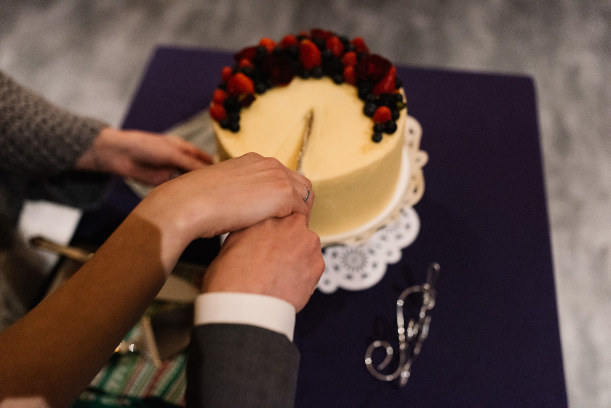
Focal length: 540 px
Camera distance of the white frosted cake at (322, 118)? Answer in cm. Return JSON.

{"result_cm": 60.3}

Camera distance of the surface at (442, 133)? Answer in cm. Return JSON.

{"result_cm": 78.0}

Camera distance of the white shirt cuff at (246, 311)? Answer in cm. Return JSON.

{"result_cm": 43.0}

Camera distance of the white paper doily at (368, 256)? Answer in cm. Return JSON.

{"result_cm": 67.8}

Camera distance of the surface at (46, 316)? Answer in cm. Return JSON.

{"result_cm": 41.6}

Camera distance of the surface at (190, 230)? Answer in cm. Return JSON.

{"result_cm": 45.5}

